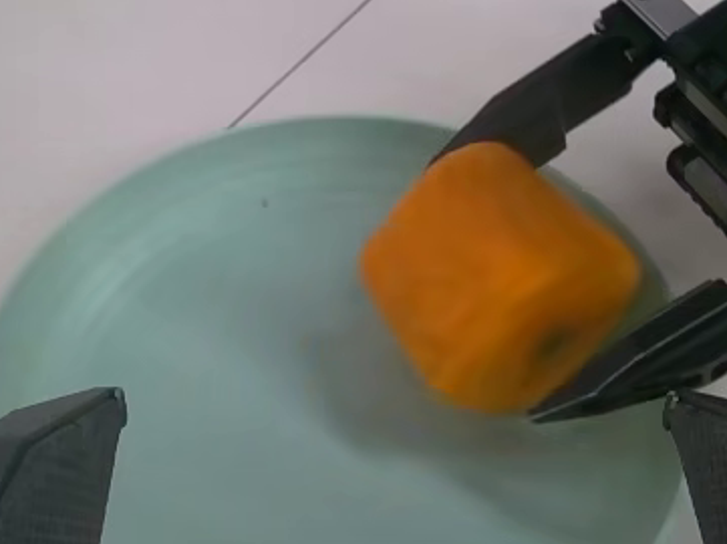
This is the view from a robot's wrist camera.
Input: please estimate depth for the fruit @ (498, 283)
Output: 16.8 cm, roughly.
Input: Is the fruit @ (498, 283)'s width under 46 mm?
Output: no
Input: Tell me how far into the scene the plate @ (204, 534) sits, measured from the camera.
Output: 19.7 cm or so.
